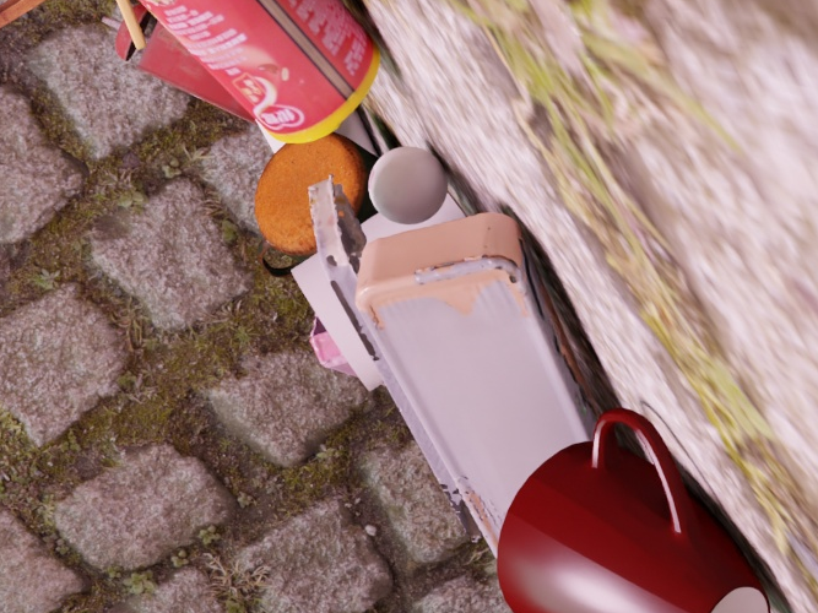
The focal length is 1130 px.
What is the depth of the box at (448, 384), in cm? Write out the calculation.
Endpoints: (312, 185), (523, 486)
True span ≈ 17.9 cm
Span in pixels = √((523 - 312)² + (486 - 185)²) = 368 px
Depth = focal length · true span / span in pixels = 1130 · 17.9 / 368 = 55.0 cm
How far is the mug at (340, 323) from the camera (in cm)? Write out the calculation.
Endpoints: (449, 194), (359, 379)
True span ≈ 12.0 cm
Span in pixels = √((449 - 359)² + (379 - 194)²) = 206 px
Depth = focal length · true span / span in pixels = 1130 · 12.0 / 206 = 65.8 cm
